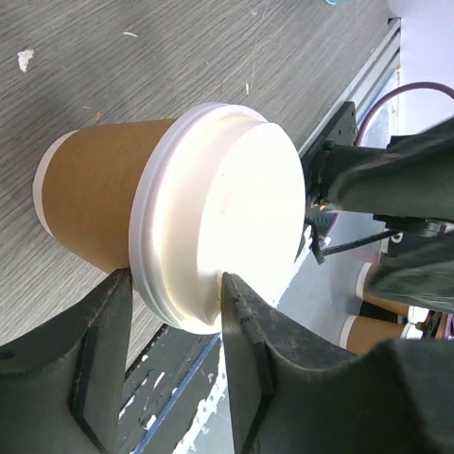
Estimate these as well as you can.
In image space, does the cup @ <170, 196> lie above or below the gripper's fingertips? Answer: In the image, the cup @ <170, 196> is above the gripper's fingertips.
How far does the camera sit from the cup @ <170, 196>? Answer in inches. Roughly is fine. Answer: From the viewpoint of this photo, the cup @ <170, 196> is 5 inches away.
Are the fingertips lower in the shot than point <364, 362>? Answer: No.
